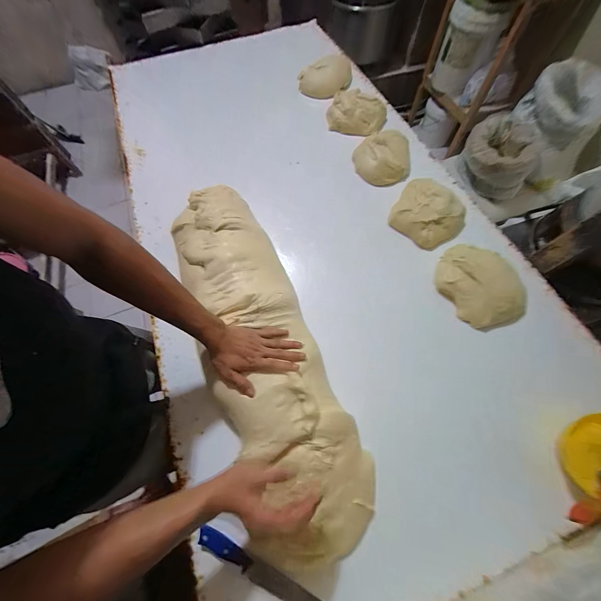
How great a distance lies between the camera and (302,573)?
45.1cm

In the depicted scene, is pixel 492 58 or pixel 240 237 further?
pixel 492 58

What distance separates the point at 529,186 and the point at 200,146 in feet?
5.82

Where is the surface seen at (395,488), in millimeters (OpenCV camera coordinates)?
(232, 459, 625)

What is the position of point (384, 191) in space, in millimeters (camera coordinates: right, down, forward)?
(265, -344, 807)

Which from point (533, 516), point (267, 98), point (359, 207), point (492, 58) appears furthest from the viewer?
point (492, 58)

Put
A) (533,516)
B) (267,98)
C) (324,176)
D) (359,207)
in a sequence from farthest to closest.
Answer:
(267,98) → (324,176) → (359,207) → (533,516)

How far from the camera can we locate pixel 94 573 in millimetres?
271

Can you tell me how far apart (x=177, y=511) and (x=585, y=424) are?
2.422 feet

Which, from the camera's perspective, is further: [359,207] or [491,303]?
[359,207]

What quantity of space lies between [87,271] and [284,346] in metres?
0.35

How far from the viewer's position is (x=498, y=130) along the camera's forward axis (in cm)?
125.2

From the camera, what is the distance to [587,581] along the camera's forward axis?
1.291 feet

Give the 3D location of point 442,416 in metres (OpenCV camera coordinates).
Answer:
(0.363, 0.296, 0.653)

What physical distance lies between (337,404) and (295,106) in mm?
1169

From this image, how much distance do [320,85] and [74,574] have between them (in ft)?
4.43

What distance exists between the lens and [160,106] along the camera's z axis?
4.734ft

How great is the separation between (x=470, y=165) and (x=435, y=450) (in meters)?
1.33

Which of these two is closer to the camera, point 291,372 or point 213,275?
point 291,372

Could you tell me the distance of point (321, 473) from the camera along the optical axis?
469 millimetres

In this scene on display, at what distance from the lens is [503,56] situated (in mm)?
1242

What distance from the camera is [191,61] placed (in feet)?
3.95

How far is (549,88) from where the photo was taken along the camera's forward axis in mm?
1123
